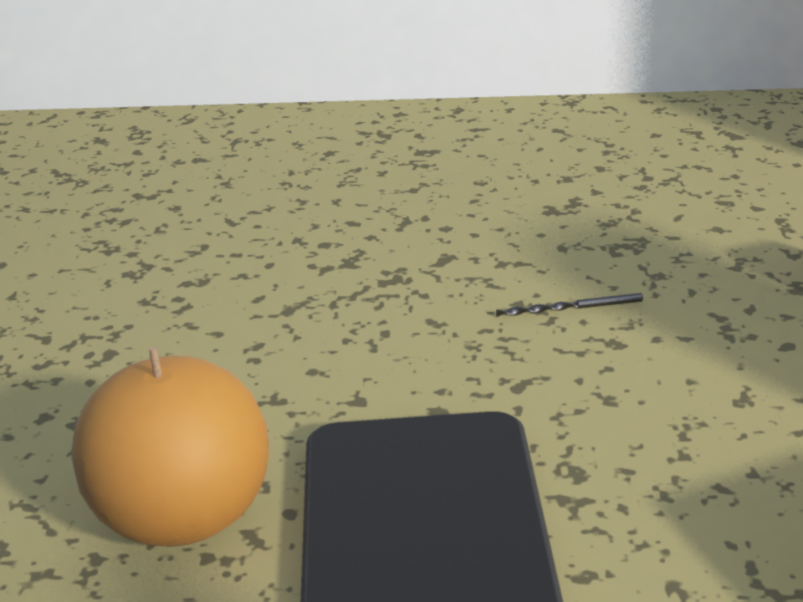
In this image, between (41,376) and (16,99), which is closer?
(41,376)

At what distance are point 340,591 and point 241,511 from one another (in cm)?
4.5

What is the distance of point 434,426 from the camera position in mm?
430

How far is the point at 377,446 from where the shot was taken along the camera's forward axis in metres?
0.422

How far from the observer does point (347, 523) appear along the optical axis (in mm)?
388

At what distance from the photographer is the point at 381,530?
15.12 inches

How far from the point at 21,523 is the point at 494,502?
0.160 m

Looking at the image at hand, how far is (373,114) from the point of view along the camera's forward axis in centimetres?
71.4

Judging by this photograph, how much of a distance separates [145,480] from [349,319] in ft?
0.548

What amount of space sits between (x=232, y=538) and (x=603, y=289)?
0.681 ft

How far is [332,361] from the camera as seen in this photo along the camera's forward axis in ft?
1.593

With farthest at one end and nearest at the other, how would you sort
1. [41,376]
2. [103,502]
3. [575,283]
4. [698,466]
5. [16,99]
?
[16,99], [575,283], [41,376], [698,466], [103,502]

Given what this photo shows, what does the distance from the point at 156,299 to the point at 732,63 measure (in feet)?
1.226

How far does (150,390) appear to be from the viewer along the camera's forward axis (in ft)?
1.220

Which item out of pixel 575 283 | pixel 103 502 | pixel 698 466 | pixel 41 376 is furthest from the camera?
pixel 575 283

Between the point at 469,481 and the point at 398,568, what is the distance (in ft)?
0.153

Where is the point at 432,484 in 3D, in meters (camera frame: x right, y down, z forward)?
(0.010, 0.061, 0.402)

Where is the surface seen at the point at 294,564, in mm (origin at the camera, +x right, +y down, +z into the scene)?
(-34, 84, 385)

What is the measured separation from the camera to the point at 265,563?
0.386 m

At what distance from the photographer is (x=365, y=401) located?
46.0 centimetres

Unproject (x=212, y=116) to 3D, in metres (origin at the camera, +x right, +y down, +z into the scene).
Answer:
(-0.113, -0.110, 0.725)

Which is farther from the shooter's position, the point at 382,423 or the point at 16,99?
the point at 16,99
